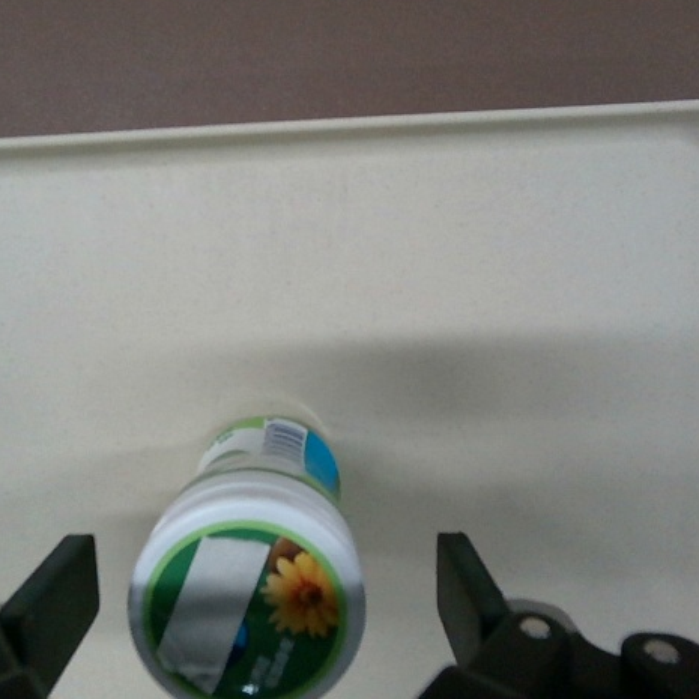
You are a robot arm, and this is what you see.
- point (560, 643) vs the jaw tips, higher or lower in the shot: lower
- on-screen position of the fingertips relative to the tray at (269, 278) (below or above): below
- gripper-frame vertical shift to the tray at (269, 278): 6.8 cm up
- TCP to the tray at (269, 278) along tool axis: 6.0 cm
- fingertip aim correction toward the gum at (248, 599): 0.3 cm to the left, 0.2 cm down
